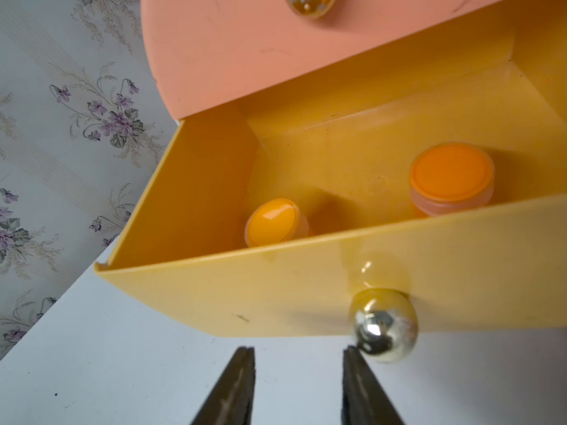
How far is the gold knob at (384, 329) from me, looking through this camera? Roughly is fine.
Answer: 89 millimetres.
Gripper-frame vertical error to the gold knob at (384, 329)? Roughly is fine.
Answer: Up by 14 millimetres.
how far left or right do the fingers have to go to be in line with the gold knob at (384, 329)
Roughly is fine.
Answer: Right by 29 millimetres.
